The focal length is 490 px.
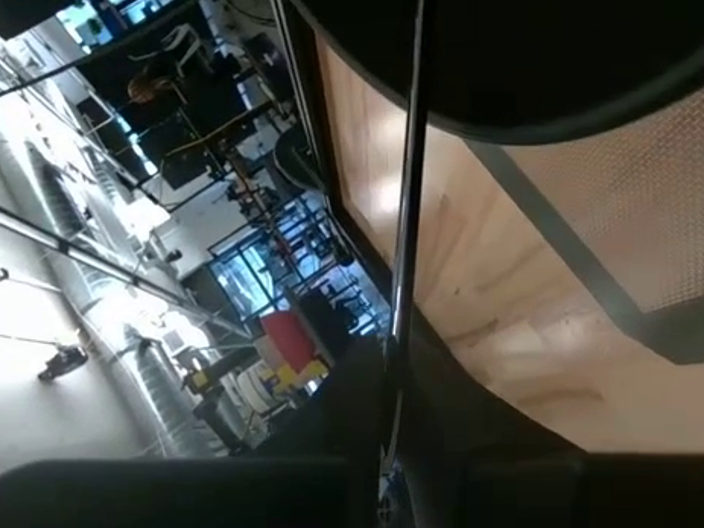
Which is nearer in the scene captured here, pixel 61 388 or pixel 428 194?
pixel 428 194

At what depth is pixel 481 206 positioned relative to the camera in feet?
0.93

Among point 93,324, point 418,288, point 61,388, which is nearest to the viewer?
point 418,288

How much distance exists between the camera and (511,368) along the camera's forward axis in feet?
1.41

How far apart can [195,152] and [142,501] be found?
4712mm

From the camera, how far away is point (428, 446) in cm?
7.8

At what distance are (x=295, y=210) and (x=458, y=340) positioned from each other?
4.49 m

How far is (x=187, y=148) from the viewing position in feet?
14.11

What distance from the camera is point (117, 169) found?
505.7 centimetres

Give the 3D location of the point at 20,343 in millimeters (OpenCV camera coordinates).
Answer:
(-2526, 603, 3673)

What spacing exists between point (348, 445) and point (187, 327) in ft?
16.85

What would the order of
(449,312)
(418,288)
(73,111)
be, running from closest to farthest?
(449,312) < (418,288) < (73,111)

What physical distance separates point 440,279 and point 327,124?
184 mm

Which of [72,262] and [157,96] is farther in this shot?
[72,262]

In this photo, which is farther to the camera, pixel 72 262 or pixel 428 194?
pixel 72 262

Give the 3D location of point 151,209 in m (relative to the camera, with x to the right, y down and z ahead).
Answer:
(-2.074, -0.564, 5.056)

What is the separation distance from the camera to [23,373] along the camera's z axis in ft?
11.59

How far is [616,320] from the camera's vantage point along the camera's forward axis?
0.23 m

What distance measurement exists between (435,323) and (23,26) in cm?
279.2

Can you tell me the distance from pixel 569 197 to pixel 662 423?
0.433ft

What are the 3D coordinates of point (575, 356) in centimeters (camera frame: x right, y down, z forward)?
(13.2, 5.5, 29.2)

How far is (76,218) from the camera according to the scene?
470.4 cm

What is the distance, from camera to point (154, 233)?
504.5 centimetres
